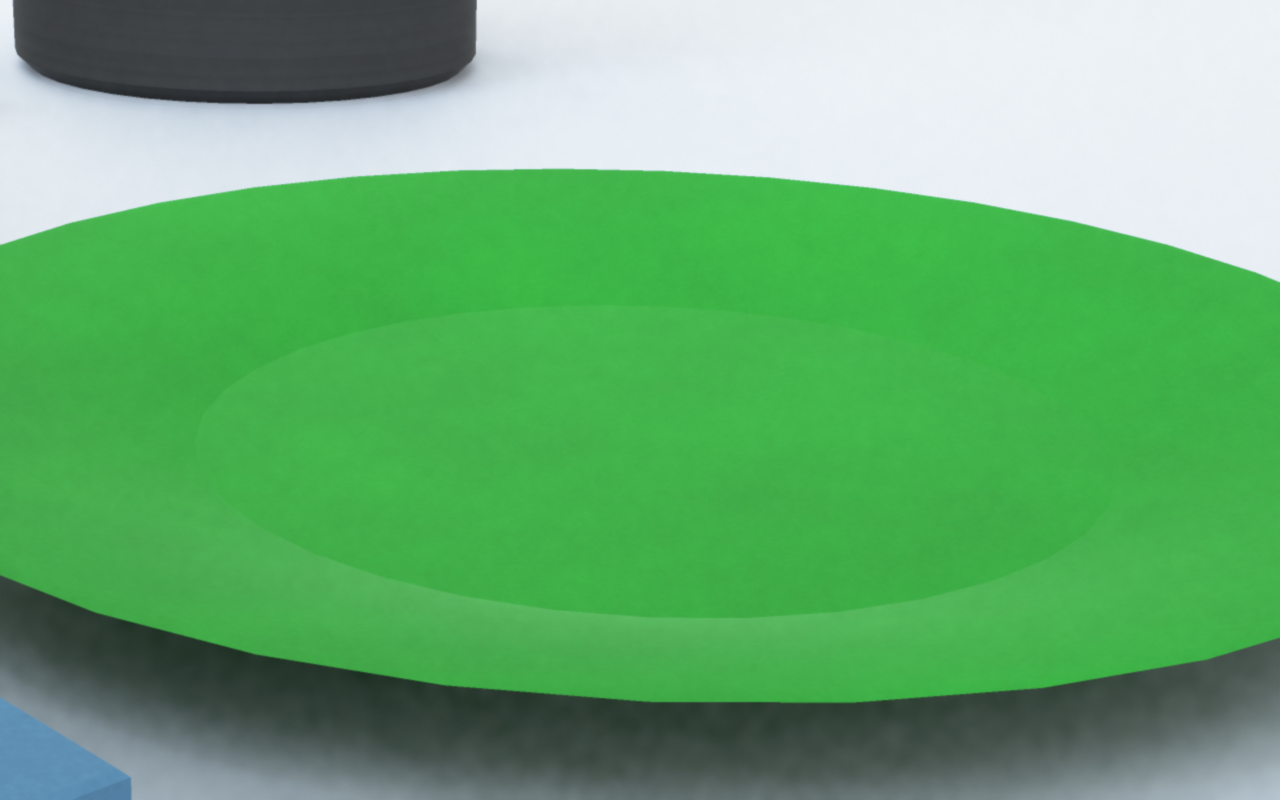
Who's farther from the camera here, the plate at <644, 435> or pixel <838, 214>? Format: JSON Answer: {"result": "pixel <838, 214>"}
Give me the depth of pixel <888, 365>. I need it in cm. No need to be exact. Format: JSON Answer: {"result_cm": 39}
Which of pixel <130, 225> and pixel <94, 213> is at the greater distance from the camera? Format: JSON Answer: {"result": "pixel <94, 213>"}
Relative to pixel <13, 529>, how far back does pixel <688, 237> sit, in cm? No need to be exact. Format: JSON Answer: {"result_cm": 16}
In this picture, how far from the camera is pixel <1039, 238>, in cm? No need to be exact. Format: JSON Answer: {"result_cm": 43}
